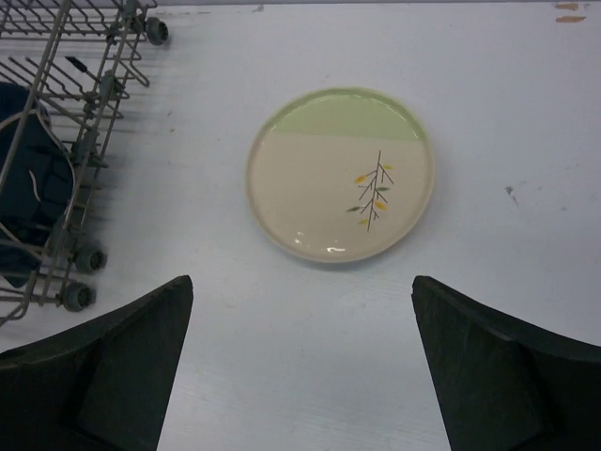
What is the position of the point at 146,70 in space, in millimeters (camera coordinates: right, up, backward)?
(-230, 227, -530)

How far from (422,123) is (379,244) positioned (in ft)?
0.47

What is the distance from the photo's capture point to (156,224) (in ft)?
1.53

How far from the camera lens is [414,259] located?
15.78 inches

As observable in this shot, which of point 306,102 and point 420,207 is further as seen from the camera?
point 306,102

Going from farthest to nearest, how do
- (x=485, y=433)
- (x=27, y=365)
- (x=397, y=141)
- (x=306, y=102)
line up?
(x=306, y=102) > (x=397, y=141) > (x=485, y=433) > (x=27, y=365)

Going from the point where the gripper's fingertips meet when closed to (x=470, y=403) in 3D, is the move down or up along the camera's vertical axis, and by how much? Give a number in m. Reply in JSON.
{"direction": "down", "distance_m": 0.024}

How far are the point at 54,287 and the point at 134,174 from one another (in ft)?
0.56

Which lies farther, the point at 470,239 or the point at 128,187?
the point at 128,187

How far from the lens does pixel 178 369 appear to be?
0.41 m

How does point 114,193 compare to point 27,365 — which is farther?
point 114,193

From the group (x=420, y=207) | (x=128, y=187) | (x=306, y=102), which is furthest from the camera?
(x=128, y=187)

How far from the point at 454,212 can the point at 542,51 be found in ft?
0.75

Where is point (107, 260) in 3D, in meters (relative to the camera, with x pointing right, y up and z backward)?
(-0.250, -0.041, -0.464)

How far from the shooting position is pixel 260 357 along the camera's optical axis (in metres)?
0.40

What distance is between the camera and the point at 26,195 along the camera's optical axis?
37.1 centimetres

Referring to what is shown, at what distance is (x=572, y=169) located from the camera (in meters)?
0.40

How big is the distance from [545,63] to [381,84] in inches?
7.51

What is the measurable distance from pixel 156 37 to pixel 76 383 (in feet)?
1.79

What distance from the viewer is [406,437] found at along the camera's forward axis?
359 mm

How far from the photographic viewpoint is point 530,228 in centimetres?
38.9

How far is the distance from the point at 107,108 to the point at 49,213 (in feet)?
0.66

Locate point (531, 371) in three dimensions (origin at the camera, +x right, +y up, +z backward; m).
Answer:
(0.044, -0.028, -0.071)

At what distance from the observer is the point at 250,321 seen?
41.4 cm

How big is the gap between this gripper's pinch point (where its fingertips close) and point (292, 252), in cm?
24.4

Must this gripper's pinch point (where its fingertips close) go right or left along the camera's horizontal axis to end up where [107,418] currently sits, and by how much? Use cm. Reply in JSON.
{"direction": "left", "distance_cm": 4.5}

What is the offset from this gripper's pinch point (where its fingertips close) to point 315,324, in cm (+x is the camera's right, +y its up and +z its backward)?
(1.3, -8.2, -25.3)
